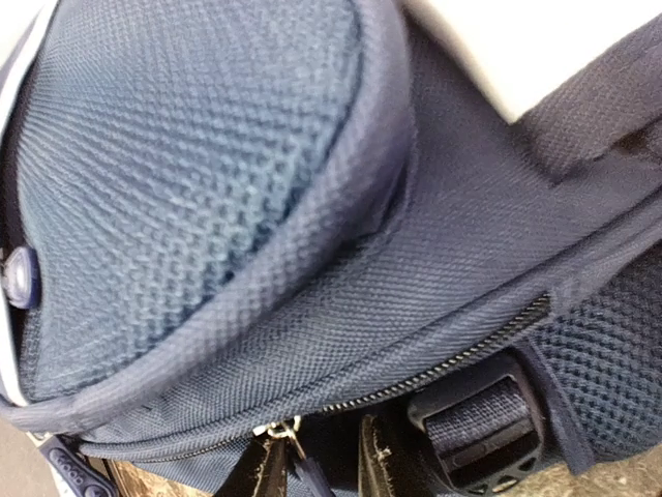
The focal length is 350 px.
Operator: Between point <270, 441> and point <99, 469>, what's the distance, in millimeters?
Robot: 255 mm
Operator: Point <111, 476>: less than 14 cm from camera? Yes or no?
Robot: no
